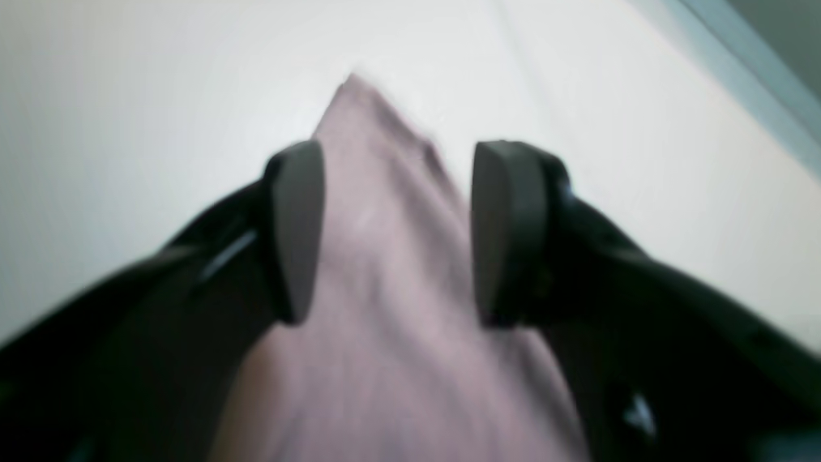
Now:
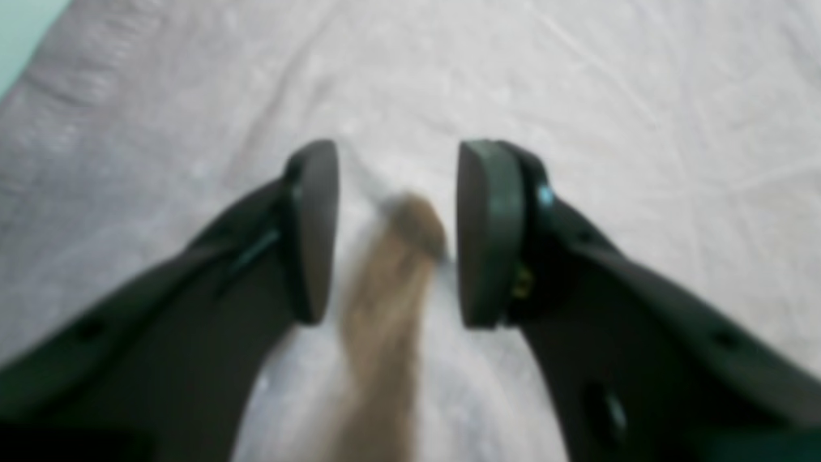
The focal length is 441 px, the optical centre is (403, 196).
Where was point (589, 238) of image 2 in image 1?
on the gripper
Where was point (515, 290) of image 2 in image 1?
on the gripper
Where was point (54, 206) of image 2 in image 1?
out of view
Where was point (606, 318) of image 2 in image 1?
on the gripper
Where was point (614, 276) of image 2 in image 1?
on the gripper
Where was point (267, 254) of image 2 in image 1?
on the gripper
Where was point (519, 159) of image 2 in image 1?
on the gripper
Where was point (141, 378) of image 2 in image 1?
on the gripper
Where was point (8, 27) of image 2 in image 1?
out of view
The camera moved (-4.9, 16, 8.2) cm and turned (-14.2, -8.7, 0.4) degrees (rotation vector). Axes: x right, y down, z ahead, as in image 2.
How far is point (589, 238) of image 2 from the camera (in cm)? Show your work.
In image 1: it moves with the camera, so can't triangulate
Depth ≈ 8.5 cm
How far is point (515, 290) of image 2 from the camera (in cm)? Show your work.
In image 1: it moves with the camera, so can't triangulate
Depth ≈ 9.5 cm
